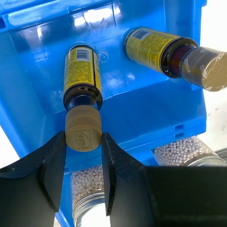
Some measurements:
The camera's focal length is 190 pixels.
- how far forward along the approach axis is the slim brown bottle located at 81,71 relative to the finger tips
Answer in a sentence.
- Along the gripper's pointing direction, the slim brown bottle located at 81,71 lies ahead of the fingertips by 72 millimeters.
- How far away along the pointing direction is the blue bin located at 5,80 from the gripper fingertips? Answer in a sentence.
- The blue bin located at 5,80 lies ahead of the gripper tips, along the gripper axis, by 57 millimeters.
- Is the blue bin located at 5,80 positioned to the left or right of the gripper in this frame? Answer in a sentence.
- To grasp the blue bin located at 5,80, the jaws have to slide left.
